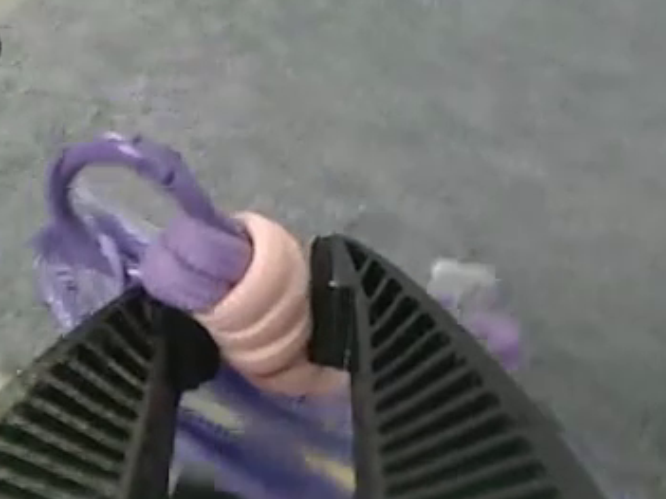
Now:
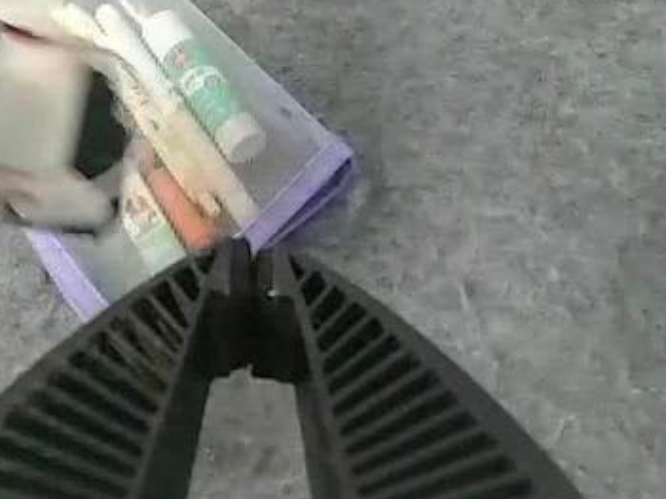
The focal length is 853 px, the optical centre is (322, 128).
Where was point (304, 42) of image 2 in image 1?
[467, 177]
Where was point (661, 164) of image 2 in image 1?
out of view
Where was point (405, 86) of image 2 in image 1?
[550, 260]
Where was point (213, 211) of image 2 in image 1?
hidden
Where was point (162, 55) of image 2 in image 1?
moved
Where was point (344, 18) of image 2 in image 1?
[513, 170]
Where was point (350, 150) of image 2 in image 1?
moved
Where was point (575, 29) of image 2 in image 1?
out of view
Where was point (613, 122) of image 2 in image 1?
out of view
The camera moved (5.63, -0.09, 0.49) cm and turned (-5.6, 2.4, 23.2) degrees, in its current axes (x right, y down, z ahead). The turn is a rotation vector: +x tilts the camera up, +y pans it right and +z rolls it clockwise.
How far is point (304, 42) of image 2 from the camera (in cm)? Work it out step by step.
Match in image 1: (467, 177)
Lens distortion: small
With the camera's turn undone = (467, 177) rotated by (5.6, -2.4, -23.2) degrees = (423, 42)
Disparity in x = 423 - 304 = 119 px
Pixels from centre = 423 - 322 = 101 px
Depth = (focal length * move right - pixels from centre * move ahead) / disparity = (853 * 5.63 - 101 * 0.49) / 119 = (4802.39 - 49.49) / 119 = 4752.9 / 119 = 39.9 cm
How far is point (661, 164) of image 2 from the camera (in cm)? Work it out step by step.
Match in image 1: out of view, so can't triangulate
Estimated depth ≈ 34.9 cm
